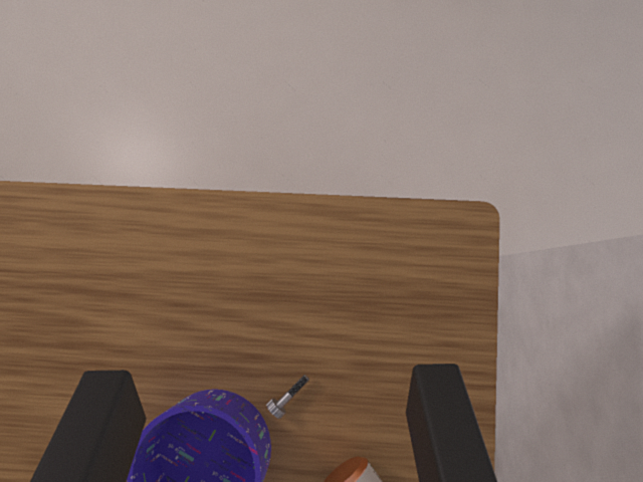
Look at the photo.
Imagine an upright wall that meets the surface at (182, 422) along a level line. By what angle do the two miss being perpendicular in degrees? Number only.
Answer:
0
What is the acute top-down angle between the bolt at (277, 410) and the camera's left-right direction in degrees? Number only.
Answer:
45
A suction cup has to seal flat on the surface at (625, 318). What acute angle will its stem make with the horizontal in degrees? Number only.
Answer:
0
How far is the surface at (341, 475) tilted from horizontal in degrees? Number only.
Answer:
90
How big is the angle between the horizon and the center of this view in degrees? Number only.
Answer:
85
